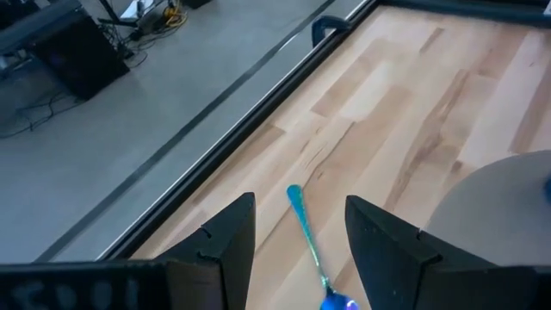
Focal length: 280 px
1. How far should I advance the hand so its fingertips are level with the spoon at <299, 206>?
21.5 cm
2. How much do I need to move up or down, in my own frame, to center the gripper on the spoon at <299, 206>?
12.3 cm down
